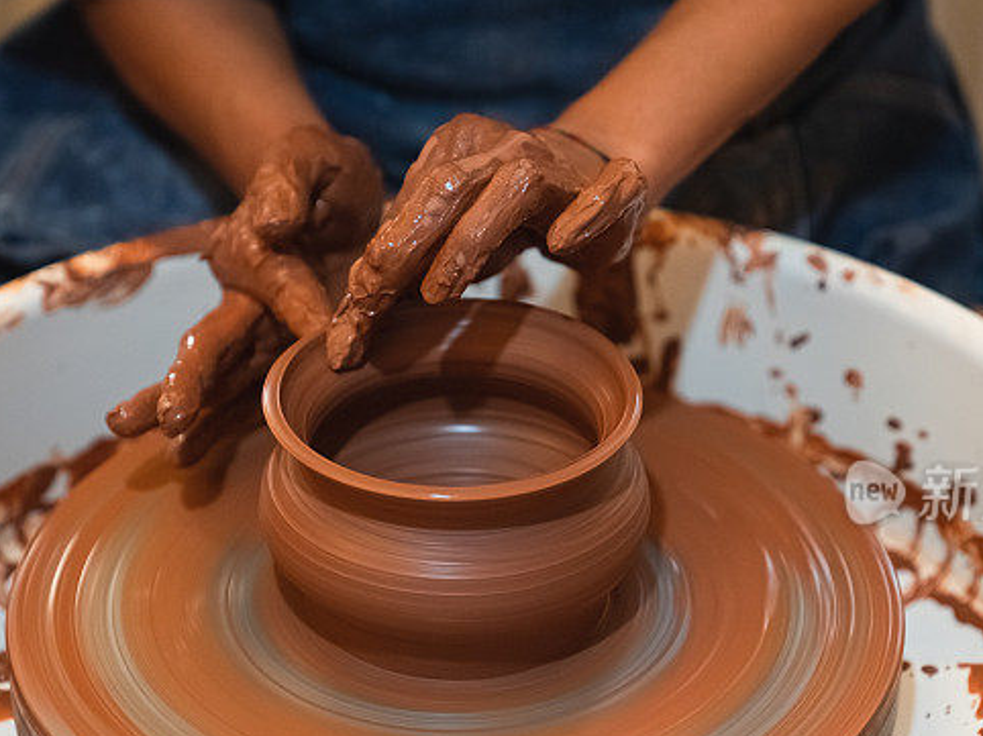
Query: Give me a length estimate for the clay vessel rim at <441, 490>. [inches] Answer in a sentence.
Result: I'd say 5.1 inches.
